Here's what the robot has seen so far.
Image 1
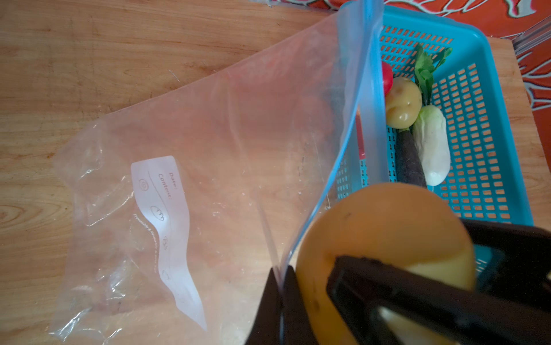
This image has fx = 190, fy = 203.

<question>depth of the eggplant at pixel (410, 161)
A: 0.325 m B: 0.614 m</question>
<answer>A</answer>
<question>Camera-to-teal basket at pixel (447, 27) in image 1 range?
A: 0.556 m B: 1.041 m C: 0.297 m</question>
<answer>C</answer>
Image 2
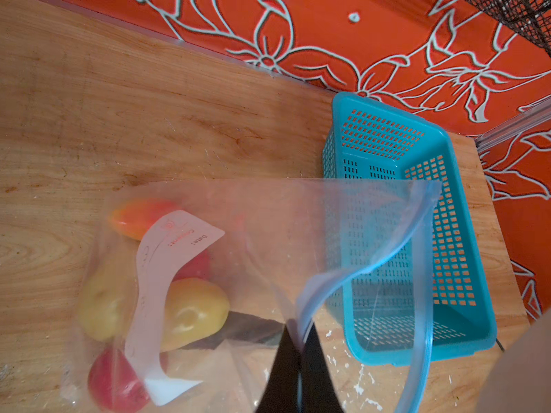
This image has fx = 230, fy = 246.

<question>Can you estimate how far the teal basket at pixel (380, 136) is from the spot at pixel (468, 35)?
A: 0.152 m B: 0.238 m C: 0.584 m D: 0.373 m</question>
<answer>B</answer>
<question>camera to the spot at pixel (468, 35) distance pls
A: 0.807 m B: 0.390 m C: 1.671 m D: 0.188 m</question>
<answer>B</answer>
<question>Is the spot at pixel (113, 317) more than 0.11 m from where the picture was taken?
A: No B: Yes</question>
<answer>B</answer>
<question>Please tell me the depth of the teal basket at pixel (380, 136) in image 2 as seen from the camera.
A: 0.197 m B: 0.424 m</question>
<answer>B</answer>
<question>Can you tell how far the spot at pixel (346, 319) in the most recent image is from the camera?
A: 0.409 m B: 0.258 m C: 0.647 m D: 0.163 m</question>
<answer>B</answer>
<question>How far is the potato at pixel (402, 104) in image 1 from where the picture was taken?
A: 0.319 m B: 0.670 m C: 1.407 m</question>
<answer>A</answer>
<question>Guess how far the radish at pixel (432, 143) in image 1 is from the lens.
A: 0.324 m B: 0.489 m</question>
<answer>A</answer>
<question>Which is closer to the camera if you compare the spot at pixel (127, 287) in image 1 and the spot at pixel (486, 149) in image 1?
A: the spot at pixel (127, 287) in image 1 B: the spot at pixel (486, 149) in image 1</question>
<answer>A</answer>
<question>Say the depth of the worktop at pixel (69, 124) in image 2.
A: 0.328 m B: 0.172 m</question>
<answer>A</answer>
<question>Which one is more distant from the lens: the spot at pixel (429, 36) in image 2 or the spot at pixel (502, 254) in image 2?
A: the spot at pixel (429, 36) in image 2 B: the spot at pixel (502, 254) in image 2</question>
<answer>B</answer>
